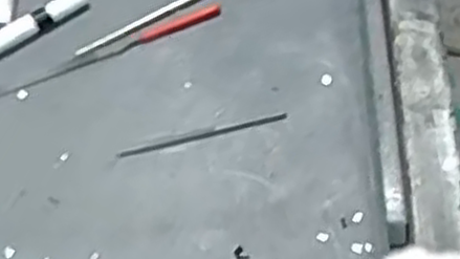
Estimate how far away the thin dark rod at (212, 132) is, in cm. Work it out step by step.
Edges: (117, 156), (287, 114)
Real size ≈ 12.3 cm
Size in pixels = sqrt((287 - 117)^2 + (156 - 114)^2) = 175 px
Focal length ≈ 810 px
Distance from the camera = focal length * real size / size in pixels = 810 * 12.3 / 175 = 56.9 cm
